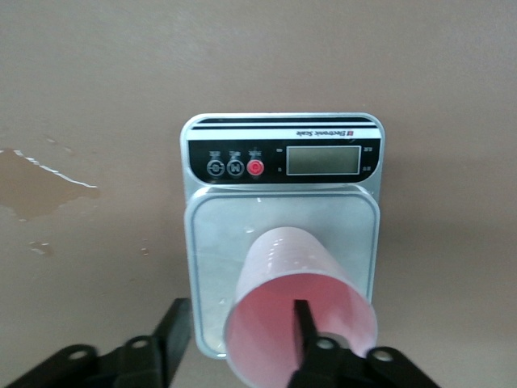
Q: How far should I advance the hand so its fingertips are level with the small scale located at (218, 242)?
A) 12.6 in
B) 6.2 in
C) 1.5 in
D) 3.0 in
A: D)
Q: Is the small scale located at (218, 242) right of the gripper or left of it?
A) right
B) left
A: B)
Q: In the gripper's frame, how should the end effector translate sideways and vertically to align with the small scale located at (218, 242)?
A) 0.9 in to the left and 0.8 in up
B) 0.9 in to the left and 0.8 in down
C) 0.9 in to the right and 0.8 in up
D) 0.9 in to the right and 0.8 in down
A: A)
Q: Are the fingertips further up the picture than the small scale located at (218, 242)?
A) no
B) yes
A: A)
